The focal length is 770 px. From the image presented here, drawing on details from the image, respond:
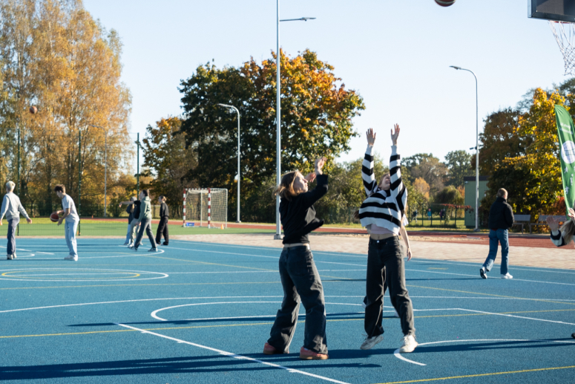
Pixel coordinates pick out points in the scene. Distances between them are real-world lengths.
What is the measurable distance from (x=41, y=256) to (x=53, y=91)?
1528 inches

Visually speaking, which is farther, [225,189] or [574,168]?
[225,189]

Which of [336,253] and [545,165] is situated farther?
[545,165]

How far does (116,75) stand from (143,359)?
57576 millimetres

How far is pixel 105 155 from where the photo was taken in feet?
181

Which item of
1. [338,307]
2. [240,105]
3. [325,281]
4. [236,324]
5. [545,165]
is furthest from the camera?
[240,105]

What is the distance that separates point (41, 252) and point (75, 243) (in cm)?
412

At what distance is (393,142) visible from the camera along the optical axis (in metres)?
8.80

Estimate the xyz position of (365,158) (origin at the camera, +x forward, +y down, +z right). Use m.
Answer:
(8.81, -0.38, 0.89)

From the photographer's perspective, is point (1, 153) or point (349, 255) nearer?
point (349, 255)

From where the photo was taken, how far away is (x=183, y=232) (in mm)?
41530

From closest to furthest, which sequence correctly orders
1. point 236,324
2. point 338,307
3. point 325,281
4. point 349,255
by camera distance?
point 236,324
point 338,307
point 325,281
point 349,255

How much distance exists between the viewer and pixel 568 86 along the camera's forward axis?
74.3 metres

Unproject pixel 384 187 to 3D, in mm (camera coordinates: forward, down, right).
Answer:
(8705, -52, 1092)

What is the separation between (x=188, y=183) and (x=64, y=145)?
1133 centimetres

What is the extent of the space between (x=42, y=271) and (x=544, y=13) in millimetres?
13659

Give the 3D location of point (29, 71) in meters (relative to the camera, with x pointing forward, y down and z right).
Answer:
(59.32, -9.45, -20.32)

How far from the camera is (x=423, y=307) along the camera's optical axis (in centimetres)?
1263

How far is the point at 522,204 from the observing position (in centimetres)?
5410

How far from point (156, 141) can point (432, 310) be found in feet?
193

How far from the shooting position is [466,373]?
775 centimetres

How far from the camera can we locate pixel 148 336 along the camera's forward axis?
9490mm

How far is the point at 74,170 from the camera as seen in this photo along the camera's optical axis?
53.8 meters
